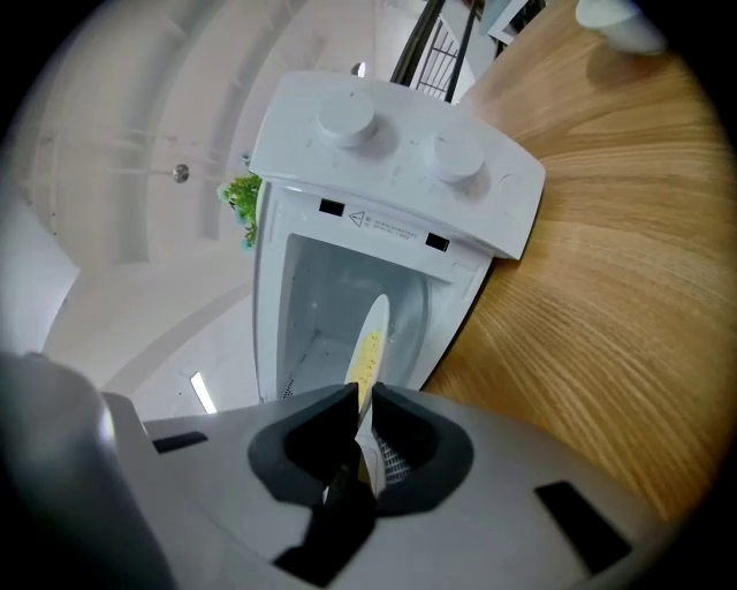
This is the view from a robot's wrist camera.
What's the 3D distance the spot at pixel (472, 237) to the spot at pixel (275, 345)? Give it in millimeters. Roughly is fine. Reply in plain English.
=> The real-world distance between the spot at pixel (472, 237) and the spot at pixel (275, 345) is approximately 245 mm.
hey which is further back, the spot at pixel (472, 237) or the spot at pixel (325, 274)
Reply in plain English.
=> In terms of distance to the camera, between the spot at pixel (472, 237) and the spot at pixel (325, 274) the larger belongs to the spot at pixel (325, 274).
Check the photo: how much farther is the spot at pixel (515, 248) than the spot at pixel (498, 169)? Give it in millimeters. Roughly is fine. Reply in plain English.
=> The additional distance from the camera to the spot at pixel (515, 248), beyond the spot at pixel (498, 169), is 26 mm.
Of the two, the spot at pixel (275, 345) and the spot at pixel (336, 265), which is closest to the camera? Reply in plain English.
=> Comparing the spot at pixel (275, 345) with the spot at pixel (336, 265), the nearer to the camera is the spot at pixel (275, 345).
